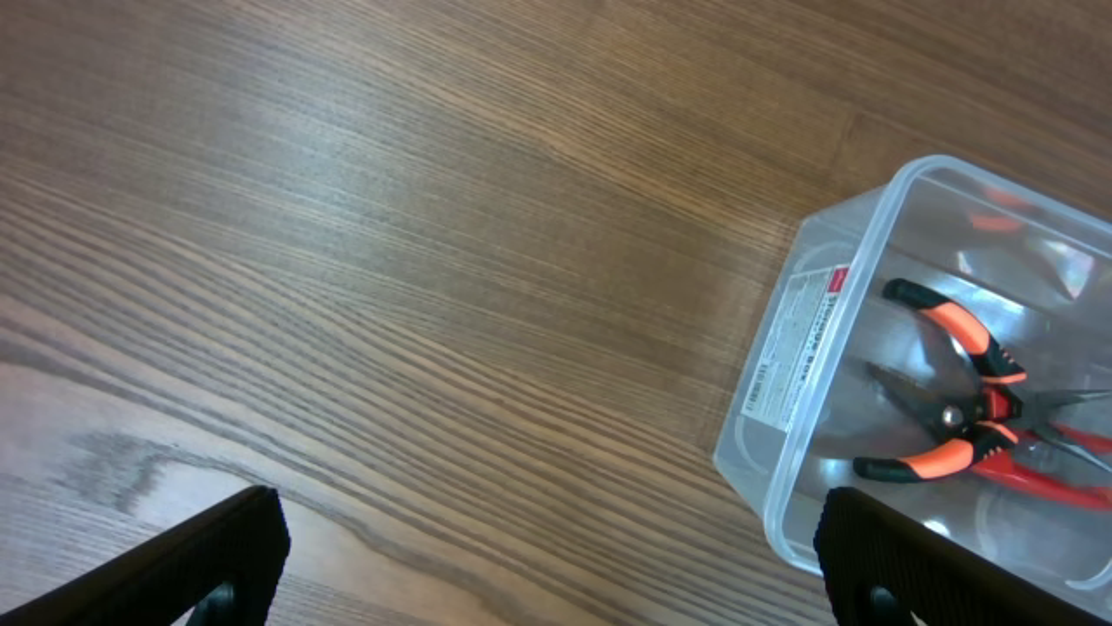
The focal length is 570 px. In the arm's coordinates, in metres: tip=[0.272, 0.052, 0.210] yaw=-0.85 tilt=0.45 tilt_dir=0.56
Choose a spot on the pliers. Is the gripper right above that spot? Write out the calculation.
Pliers: at (979, 423)
Where the gripper would land: (523, 370)
Offset right in the image ~ 0.261 m
Offset up in the image ~ -0.029 m
Image right, in the arm's axes = (cos(yaw), sin(yaw)) = (cos(-0.85), sin(-0.85)) = (0.660, -0.751)
Image up, in the arm's axes = (-sin(yaw), cos(yaw)) = (0.751, 0.660)
Move = offset right * image right + offset up * image up = 0.261 * (0.660, -0.751) + (-0.029) * (0.751, 0.660) = (0.150, -0.215) m
New position = tip + move = (0.272, 0.052) + (0.150, -0.215) = (0.422, -0.163) m
Distance to move = sqrt(0.150**2 + (-0.215)**2) = 0.262 m
Lined up (within 0.02 m)? 0.262 >= 0.02, so no
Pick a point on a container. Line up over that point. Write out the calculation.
Container: at (1036, 279)
Where the gripper would land: (523, 370)
Offset right in the image ~ 0.315 m
Offset up in the image ~ 0.056 m
Image right, in the arm's axes = (cos(yaw), sin(yaw)) = (cos(-0.85), sin(-0.85)) = (0.660, -0.751)
Image up, in the arm's axes = (-sin(yaw), cos(yaw)) = (0.751, 0.660)
Move = offset right * image right + offset up * image up = 0.315 * (0.660, -0.751) + 0.056 * (0.751, 0.660) = (0.250, -0.200) m
New position = tip + move = (0.272, 0.052) + (0.250, -0.200) = (0.522, -0.148) m
Distance to move = sqrt(0.250**2 + (-0.200)**2) = 0.320 m
Lined up before moving (within 0.02 m)? 0.320 >= 0.02, so no
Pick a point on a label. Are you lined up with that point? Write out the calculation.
Label: at (812, 293)
Where the gripper would land: (523, 370)
Offset right in the image ~ 0.134 m
Offset up in the image ~ 0.043 m
Image right, in the arm's axes = (cos(yaw), sin(yaw)) = (cos(-0.85), sin(-0.85)) = (0.660, -0.751)
Image up, in the arm's axes = (-sin(yaw), cos(yaw)) = (0.751, 0.660)
Move = offset right * image right + offset up * image up = 0.134 * (0.660, -0.751) + 0.043 * (0.751, 0.660) = (0.121, -0.072) m
New position = tip + move = (0.272, 0.052) + (0.121, -0.072) = (0.393, -0.020) m
Distance to move = sqrt(0.121**2 + (-0.072)**2) = 0.141 m
Lined up (within 0.02 m)? 0.141 >= 0.02, so no
